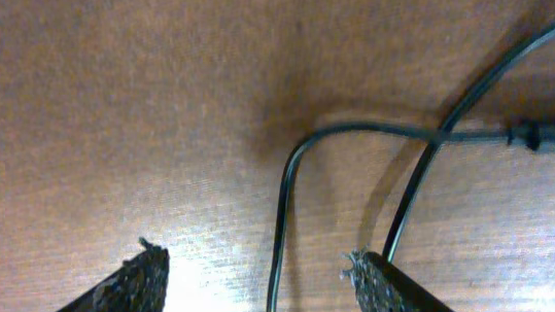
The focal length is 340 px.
> Can you tell how far point (217, 25) is from the camera? Reply in plain English.
Its depth is about 10.8 cm.
> What is the distance between the camera and point (20, 15)? Reply in plain English.
It's roughly 12.6 cm from the lens.
> Which is nearest the camera out of point (202, 226) and point (400, 289)? Reply in plain English.
Should be point (400, 289).
> Point (132, 242) — depth? Reply in plain English.
The depth is 14.0 cm.
